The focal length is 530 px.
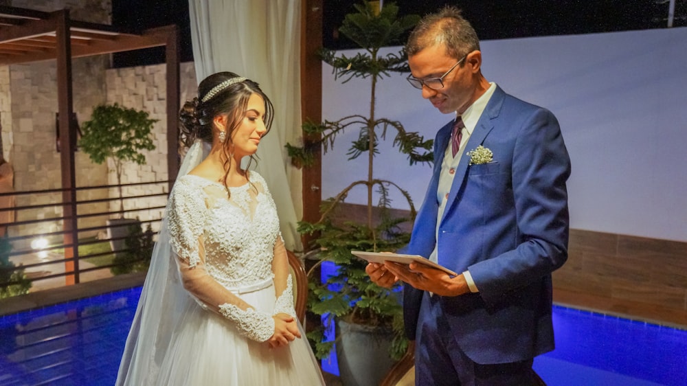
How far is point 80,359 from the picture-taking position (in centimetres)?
324

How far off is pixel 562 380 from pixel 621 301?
4.50 feet

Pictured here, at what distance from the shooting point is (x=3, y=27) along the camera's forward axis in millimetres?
2625

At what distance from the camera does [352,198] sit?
5535mm

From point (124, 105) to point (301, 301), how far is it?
2076 mm

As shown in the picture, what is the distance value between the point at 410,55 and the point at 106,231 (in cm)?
312

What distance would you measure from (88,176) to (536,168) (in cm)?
301

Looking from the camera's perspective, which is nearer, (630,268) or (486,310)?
(486,310)

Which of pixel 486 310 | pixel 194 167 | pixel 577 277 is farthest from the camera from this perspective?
pixel 577 277

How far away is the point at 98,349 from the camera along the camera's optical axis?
133 inches

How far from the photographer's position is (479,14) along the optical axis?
4156mm

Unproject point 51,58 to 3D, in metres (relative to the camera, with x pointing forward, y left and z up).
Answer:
(2.95, 1.62, 0.75)

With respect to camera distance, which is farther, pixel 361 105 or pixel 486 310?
pixel 361 105

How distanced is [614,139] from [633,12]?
95 cm

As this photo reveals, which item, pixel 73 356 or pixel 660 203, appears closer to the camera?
pixel 73 356

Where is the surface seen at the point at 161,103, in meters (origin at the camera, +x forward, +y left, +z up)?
(3.94, 1.35, 0.67)

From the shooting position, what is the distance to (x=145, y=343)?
1.99 m

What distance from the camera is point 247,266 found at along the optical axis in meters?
1.89

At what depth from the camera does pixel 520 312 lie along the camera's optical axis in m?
1.55

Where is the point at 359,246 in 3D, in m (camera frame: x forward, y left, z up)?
(2.74, -0.08, -0.28)

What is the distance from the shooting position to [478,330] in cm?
156

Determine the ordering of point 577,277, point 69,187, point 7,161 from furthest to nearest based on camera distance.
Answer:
point 577,277 > point 69,187 > point 7,161

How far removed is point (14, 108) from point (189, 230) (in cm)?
162
